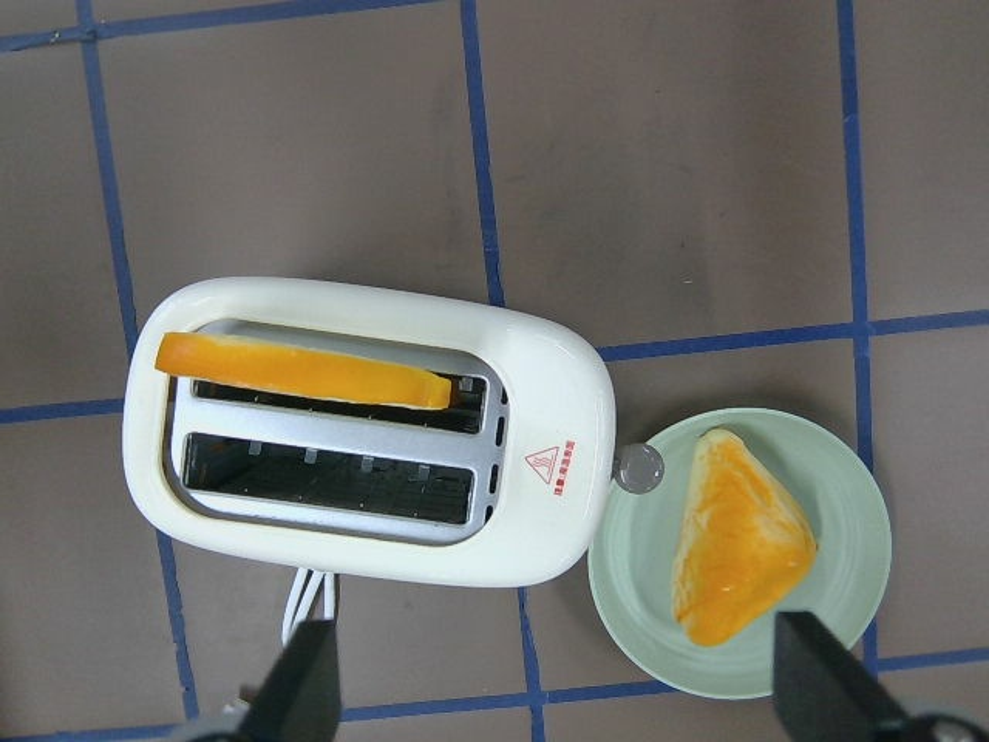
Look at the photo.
The wider of the bread slice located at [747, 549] and the toaster in real life is the toaster.
toward the toaster, the camera-relative depth direction for the green plate located at [629, 560]: closer
direction to move the toaster to reach the bread slice, left or right: right
